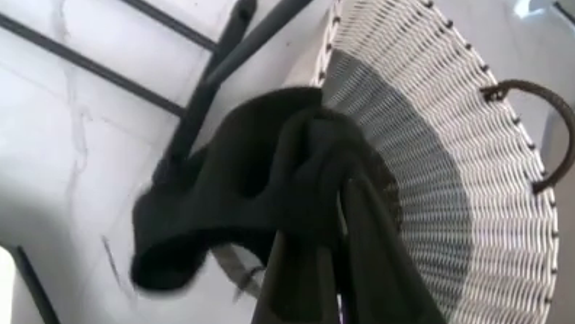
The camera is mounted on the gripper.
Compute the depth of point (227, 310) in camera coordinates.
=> 86.1 centimetres
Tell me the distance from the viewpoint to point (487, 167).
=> 65.1 centimetres
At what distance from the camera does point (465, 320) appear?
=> 65.8 centimetres
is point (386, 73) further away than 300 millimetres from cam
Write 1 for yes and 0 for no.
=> 1
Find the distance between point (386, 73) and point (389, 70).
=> 0.7 centimetres
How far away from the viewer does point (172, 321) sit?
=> 81.6 centimetres
